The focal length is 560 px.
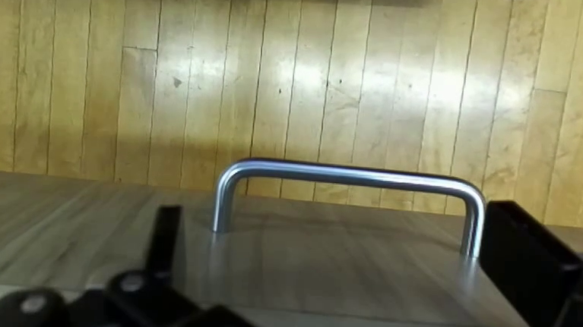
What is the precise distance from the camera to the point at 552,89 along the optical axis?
978 mm

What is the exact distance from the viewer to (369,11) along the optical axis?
93.2 centimetres

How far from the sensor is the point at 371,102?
37.38 inches

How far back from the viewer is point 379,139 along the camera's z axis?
957 mm

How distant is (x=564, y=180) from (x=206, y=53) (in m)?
0.638

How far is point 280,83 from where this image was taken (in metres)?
0.930

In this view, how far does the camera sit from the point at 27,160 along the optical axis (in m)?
0.898

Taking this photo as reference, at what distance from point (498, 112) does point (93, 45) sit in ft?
2.230

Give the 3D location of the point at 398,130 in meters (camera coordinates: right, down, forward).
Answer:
(0.176, -0.056, 0.959)

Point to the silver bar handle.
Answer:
(346,174)

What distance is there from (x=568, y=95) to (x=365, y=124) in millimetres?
337

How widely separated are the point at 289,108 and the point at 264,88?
0.053m

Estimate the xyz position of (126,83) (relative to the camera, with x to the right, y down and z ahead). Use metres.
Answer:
(-0.274, -0.133, 0.903)

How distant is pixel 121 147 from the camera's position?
0.914 m

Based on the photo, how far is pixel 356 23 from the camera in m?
0.932
